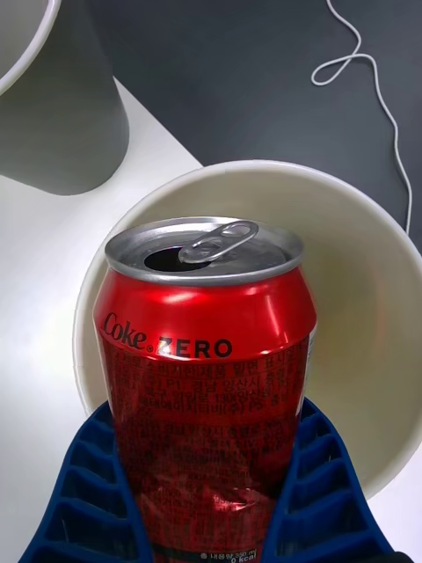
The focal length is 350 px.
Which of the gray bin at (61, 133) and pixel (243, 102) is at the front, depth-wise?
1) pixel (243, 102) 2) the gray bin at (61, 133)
2
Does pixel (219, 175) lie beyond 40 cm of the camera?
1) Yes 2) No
2
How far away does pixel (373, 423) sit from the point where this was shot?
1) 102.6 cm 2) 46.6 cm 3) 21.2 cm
3
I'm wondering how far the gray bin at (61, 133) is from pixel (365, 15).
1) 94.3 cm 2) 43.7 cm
2
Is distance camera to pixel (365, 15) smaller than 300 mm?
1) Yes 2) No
2
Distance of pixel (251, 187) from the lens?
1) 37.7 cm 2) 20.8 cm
2
